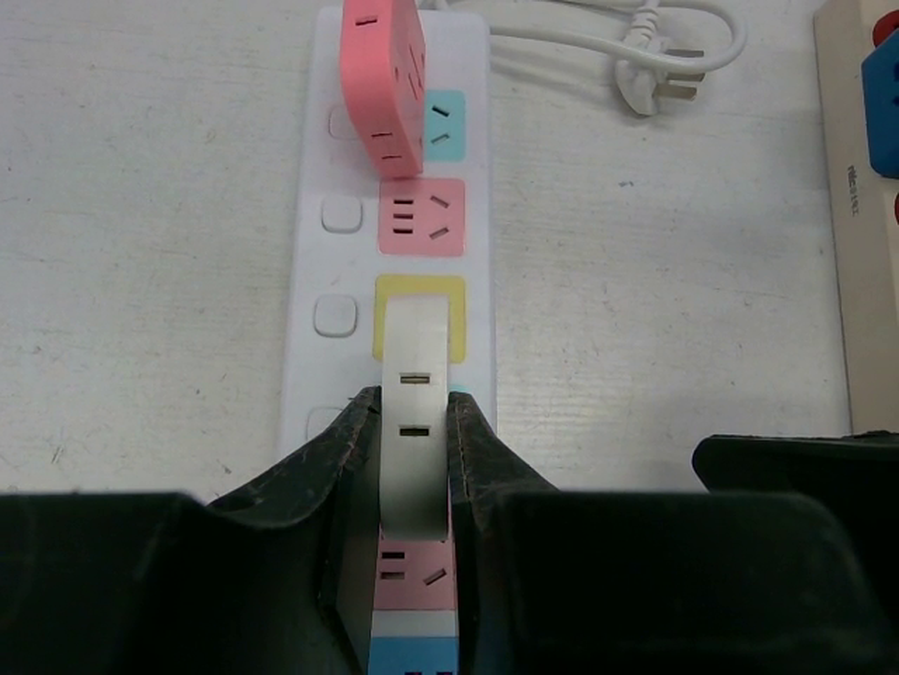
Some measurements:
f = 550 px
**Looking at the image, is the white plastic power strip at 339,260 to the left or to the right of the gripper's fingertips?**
left

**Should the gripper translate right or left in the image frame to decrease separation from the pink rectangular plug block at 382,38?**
left

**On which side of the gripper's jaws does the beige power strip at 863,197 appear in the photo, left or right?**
right

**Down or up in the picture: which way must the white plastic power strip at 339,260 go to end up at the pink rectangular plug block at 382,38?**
up

